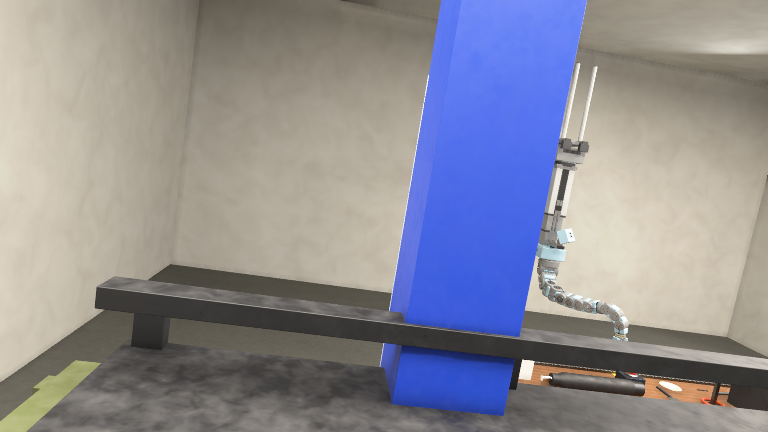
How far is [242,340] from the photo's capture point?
517.0cm

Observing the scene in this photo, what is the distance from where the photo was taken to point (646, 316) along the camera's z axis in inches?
327.67

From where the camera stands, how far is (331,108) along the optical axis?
739.9 centimetres

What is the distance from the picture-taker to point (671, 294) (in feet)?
27.263

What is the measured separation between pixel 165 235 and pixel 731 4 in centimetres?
736.6

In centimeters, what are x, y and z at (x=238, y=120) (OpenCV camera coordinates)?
(-212.8, -139.6, 730.2)

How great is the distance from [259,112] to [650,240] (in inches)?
256.46

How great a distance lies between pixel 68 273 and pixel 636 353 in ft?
15.947

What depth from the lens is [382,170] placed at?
7.592m

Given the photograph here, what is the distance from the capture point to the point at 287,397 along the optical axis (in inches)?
35.49

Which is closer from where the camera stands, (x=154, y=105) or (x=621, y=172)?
(x=154, y=105)

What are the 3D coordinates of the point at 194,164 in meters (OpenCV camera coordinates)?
(-2.782, -0.756, 7.330)

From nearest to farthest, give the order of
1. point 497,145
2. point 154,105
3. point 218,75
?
1. point 497,145
2. point 154,105
3. point 218,75

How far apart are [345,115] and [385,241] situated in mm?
2008

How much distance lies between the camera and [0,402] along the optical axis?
11.423 ft

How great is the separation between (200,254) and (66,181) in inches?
133.77

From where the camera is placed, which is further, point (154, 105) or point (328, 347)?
point (154, 105)

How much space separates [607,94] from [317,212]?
484.2 cm

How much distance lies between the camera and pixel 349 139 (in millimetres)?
7484

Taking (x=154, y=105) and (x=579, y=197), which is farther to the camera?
(x=579, y=197)

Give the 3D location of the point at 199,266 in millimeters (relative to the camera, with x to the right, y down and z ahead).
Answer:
(-2785, 762, 7538)

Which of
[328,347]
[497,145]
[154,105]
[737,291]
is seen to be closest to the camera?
[497,145]

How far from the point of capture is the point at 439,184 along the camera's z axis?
890mm
